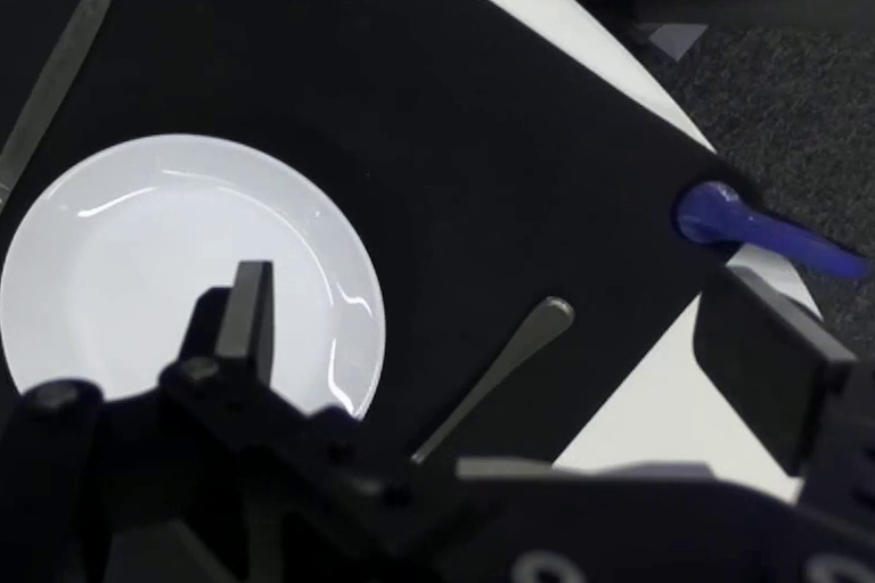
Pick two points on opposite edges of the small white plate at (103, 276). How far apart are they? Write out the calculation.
Real size: about 18.2 cm
Edges: (6, 256), (379, 283)
Size in the image = sqrt((379 - 6)^2 + (283 - 256)^2) = 374 px
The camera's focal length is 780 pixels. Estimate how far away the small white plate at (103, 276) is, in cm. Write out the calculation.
Depth = focal length * real size / size in the image = 780 * 18.2 / 374 = 38.0 cm
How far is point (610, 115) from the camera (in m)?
0.356
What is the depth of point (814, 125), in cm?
106.7
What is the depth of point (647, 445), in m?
0.390
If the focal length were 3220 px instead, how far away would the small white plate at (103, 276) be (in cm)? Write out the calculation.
Depth = focal length * real size / size in the image = 3220 * 18.2 / 374 = 156.7 cm
